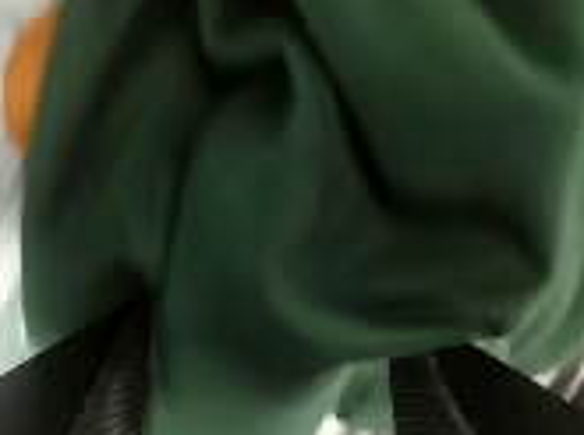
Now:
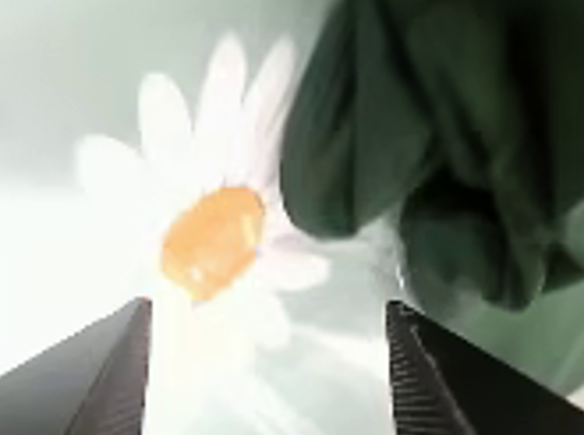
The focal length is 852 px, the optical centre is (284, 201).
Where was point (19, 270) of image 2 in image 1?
out of view
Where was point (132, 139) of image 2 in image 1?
out of view
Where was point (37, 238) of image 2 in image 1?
out of view
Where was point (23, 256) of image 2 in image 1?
out of view
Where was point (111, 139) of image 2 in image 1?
out of view
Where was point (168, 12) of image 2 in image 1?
out of view
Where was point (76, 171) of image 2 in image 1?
out of view
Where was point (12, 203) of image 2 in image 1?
out of view
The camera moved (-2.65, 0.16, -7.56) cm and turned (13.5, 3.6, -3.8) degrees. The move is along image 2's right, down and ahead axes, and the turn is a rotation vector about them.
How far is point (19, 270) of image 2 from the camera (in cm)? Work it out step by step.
In image 1: out of view, so can't triangulate
Estimated depth: about 19.3 cm
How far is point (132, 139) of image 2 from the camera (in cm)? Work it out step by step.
In image 1: out of view, so can't triangulate
Estimated depth: about 19.9 cm
